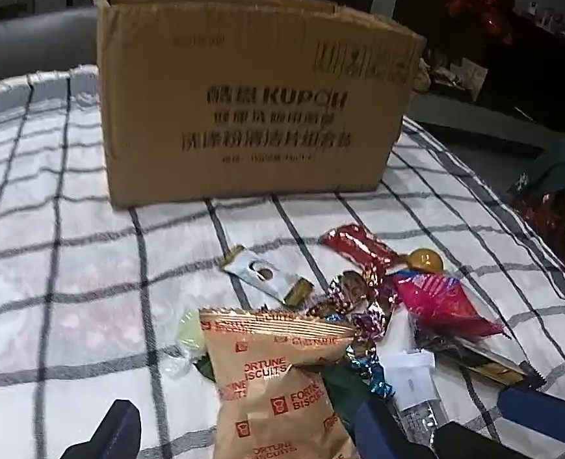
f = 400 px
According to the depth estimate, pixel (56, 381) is 16.5 centimeters from the camera.
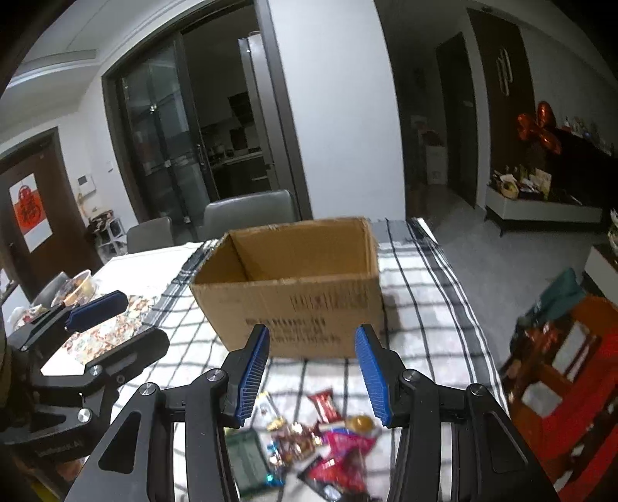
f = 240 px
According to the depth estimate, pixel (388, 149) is 118.5 centimeters from the camera.
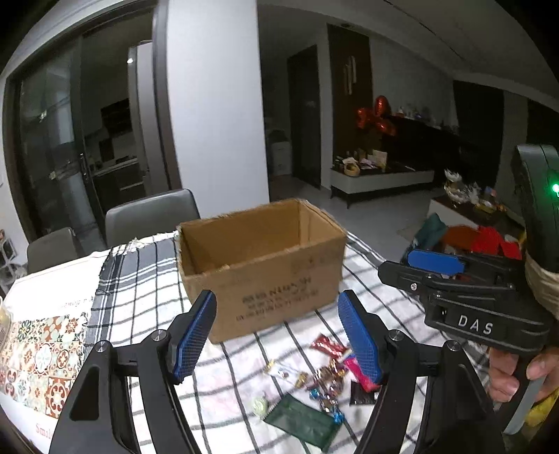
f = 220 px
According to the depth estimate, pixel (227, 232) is 37.4 centimeters from the camera.
